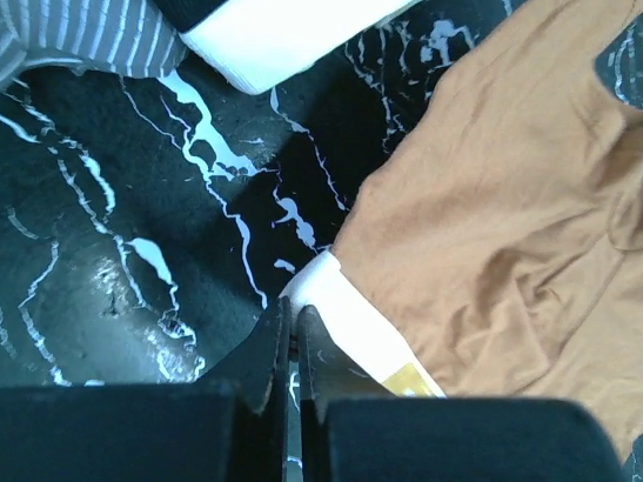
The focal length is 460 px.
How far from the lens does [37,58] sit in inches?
6.67

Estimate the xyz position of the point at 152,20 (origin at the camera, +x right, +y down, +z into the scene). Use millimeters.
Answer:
(-62, -81, 167)

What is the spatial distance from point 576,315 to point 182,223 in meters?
0.235

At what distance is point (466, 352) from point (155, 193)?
18.4 centimetres

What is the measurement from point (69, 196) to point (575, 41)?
23.3cm

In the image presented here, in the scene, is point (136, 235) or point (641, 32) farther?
point (641, 32)

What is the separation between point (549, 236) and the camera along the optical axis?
258mm

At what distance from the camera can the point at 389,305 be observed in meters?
0.223

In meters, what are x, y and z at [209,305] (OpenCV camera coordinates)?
(-0.055, 0.032, 0.224)

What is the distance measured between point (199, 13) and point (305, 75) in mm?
67

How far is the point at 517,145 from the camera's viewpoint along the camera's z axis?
0.232 metres

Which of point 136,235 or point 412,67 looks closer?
point 136,235

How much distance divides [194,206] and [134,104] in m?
0.051

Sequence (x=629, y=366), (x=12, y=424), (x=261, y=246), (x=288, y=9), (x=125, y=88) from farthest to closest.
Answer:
1. (x=629, y=366)
2. (x=261, y=246)
3. (x=125, y=88)
4. (x=288, y=9)
5. (x=12, y=424)

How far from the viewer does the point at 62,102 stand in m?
0.189

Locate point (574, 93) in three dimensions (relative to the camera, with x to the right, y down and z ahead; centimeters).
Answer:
(12.7, -7.4, 23.5)

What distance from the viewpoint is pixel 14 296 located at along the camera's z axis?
0.195 meters

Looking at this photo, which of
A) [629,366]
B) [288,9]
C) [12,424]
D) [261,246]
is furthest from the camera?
[629,366]

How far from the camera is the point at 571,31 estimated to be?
20.1cm

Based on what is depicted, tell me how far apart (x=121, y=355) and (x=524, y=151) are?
0.223 meters

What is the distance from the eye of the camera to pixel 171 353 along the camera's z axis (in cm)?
22.2

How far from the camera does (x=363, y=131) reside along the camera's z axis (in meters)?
0.235

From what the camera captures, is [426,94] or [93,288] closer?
[93,288]
